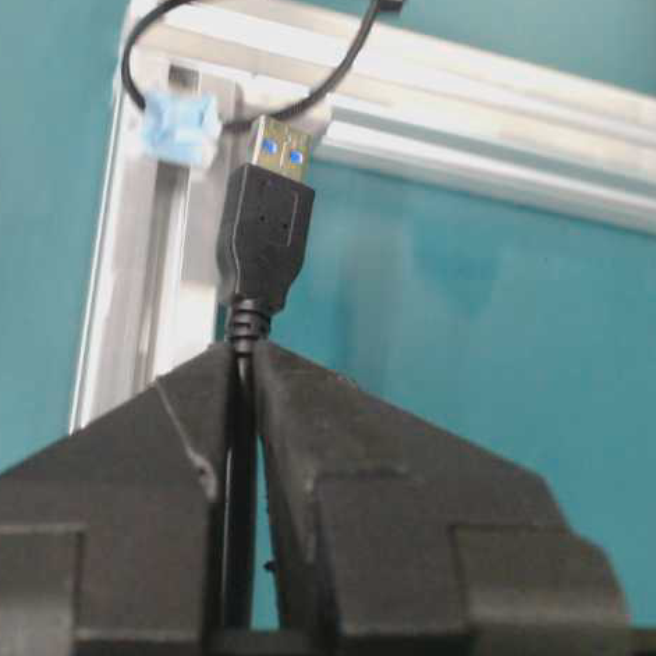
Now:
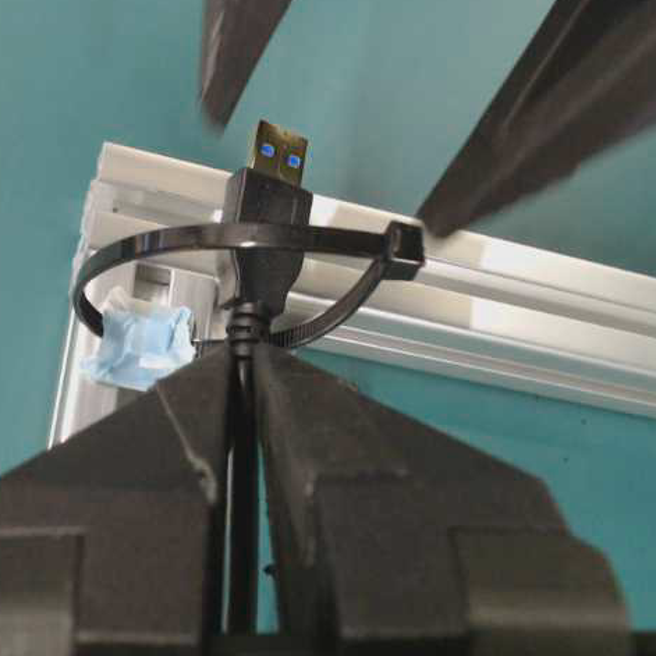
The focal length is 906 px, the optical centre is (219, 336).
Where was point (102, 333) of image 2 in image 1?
[144, 111]
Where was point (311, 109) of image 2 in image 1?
out of view
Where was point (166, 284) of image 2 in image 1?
[195, 83]
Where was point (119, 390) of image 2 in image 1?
[159, 163]
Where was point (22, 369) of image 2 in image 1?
[74, 169]
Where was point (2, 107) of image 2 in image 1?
out of view
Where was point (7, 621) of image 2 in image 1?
on the gripper
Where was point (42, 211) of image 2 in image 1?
[85, 42]
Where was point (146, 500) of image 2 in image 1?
on the gripper
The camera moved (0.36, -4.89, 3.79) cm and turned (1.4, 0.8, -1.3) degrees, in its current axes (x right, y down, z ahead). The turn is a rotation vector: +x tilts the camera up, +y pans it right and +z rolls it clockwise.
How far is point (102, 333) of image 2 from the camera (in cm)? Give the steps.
Match in image 1: (144, 111)
Lens distortion: small
Corrected for the turn = (144, 111) rotated by (-1.4, -0.8, 1.3) degrees = (137, 132)
Shift in y = 132 − 333 = -201 px
Pixels from centre = 132 − 336 = -204 px
Depth = (focal length × move down − pixels from centre × move ahead) ÷ shift = (906 × (-4.89) − (-204) × 3.79) ÷ (-201) = (-4430.34 − (-773.16)) ÷ (-201) = -3657.18 ÷ (-201) = 18.2 cm
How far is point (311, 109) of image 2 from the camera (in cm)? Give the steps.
Match in image 1: out of view, so can't triangulate
Depth ≈ 26.3 cm
